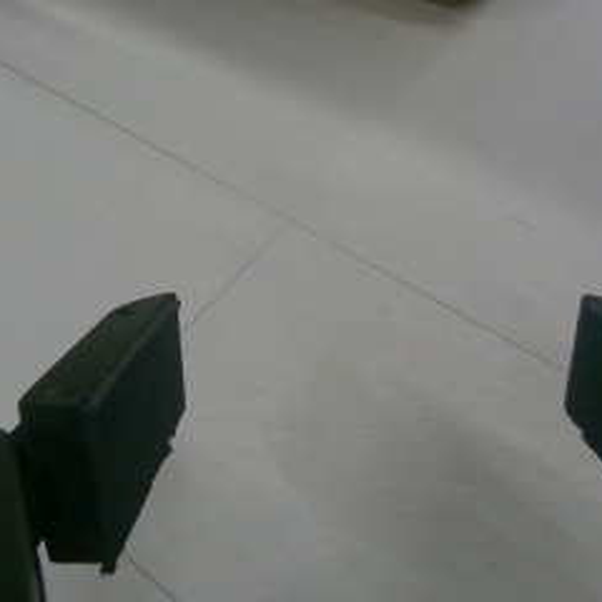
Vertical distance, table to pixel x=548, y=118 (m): 0.000
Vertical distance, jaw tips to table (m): 0.028
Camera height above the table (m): 0.126
